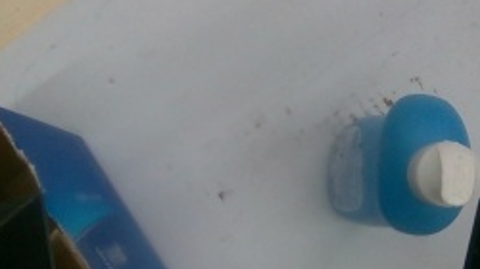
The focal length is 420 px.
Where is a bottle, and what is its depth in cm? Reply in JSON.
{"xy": [406, 166], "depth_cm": 22.5}
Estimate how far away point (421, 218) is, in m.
0.229
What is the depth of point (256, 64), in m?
0.399
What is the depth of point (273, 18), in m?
0.397
